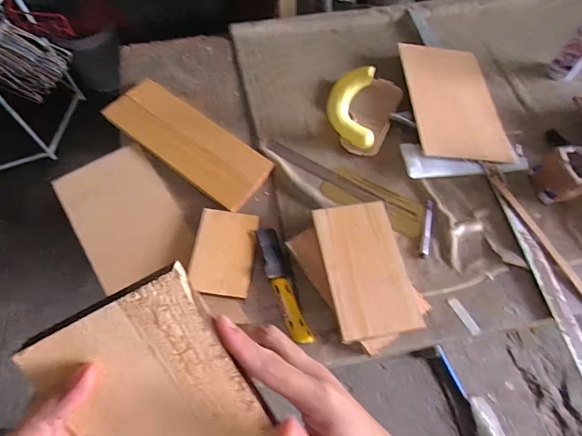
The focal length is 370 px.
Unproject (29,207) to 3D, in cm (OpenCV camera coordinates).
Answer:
(-112.8, -4.7, 156.2)

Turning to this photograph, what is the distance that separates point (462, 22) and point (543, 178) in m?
0.567

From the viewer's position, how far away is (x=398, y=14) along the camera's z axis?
3.516 feet

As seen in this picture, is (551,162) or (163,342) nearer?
(163,342)

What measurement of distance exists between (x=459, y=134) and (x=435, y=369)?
0.899 m

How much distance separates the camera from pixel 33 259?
1.566m

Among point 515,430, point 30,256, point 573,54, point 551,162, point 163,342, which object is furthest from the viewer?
point 30,256

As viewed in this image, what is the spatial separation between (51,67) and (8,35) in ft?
0.520

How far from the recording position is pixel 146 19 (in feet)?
6.184

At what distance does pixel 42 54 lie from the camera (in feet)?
4.559

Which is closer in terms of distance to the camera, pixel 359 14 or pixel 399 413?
pixel 359 14

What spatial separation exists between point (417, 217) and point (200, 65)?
0.668 meters

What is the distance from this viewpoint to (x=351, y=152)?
84.0 cm

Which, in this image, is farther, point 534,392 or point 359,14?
point 534,392

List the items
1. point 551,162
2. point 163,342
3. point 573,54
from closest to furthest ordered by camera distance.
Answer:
point 163,342
point 551,162
point 573,54

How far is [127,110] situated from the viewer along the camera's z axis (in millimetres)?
831

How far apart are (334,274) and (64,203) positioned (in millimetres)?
565

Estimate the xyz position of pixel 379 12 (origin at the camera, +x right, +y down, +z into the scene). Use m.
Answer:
(0.260, -0.608, 1.095)

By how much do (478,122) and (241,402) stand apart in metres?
0.845

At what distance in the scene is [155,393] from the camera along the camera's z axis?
0.795 feet

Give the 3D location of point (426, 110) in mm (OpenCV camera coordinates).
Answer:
(313, -250, 868)

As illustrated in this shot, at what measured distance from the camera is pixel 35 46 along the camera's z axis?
4.502ft

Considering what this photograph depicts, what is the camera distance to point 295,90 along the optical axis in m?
0.927
